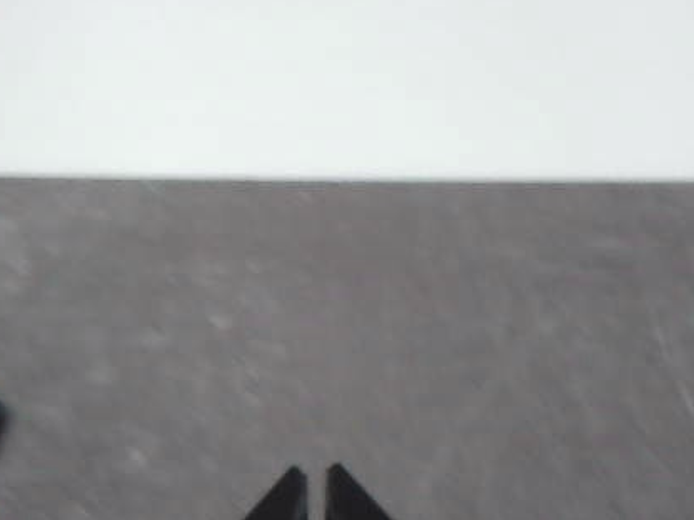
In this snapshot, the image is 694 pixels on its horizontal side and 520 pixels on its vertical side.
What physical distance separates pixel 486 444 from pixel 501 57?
0.443m

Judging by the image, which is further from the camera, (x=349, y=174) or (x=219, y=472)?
(x=349, y=174)

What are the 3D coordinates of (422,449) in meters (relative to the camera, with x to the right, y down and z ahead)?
(0.039, 0.098, 0.385)

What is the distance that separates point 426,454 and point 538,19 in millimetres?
477

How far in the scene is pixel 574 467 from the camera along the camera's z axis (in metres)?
0.379

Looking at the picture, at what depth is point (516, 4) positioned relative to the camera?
70.6cm

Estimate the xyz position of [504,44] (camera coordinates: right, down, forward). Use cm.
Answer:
(14.5, -19.9, 72.0)

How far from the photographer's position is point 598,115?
75.3cm

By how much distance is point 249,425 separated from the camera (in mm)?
395

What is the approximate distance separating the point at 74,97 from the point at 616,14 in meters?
0.508

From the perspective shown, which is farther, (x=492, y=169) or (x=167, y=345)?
(x=492, y=169)

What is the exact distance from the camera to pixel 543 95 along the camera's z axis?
2.435 ft

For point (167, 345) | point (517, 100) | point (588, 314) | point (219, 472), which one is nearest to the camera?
point (219, 472)

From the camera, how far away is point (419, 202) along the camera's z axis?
0.723 metres

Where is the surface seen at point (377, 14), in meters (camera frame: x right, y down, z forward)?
(0.027, -0.222, 0.703)

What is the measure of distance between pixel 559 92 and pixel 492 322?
0.322m

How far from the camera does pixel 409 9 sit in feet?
2.306

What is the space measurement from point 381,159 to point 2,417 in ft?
1.538

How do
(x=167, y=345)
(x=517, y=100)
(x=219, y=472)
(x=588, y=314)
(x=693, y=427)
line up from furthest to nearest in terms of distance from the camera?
1. (x=517, y=100)
2. (x=588, y=314)
3. (x=167, y=345)
4. (x=693, y=427)
5. (x=219, y=472)

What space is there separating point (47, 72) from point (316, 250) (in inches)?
12.71

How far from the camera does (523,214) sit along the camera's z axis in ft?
2.299

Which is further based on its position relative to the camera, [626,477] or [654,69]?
[654,69]

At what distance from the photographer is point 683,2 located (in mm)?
713
